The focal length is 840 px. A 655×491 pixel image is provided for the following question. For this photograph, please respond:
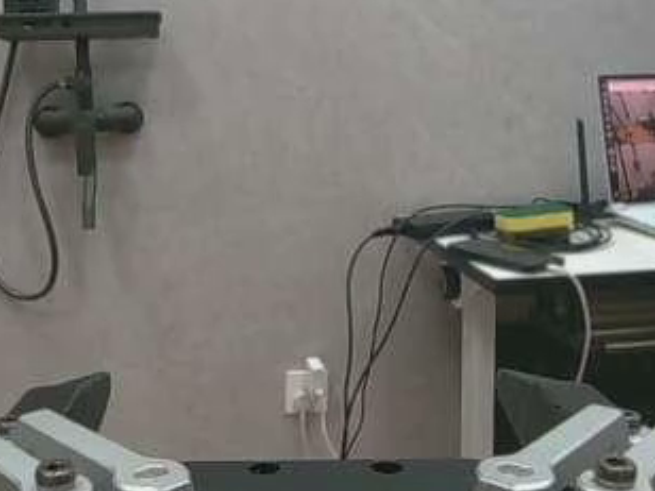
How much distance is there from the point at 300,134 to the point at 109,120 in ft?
1.167

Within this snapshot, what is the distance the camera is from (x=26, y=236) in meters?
1.510

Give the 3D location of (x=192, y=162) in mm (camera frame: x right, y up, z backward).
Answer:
(-251, 155, -1542)

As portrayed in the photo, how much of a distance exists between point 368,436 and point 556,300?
1.885ft

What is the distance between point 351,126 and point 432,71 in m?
0.186

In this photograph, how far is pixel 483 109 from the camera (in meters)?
1.628

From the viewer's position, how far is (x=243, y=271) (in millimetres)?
1602

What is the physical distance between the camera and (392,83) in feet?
5.198

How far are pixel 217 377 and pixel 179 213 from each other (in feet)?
1.086

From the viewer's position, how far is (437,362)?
1.698 meters

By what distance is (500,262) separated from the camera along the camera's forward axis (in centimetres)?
119.1

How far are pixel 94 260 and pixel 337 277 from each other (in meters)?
0.463

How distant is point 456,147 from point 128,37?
2.149 feet

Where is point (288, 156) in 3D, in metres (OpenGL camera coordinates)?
(-0.075, 0.169, -1.574)

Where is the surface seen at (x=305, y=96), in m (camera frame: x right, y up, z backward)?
(-0.042, 0.279, -1.557)

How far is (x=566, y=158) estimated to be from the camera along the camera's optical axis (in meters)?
1.681

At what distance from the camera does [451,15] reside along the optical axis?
1.579m

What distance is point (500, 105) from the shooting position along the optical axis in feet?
5.357
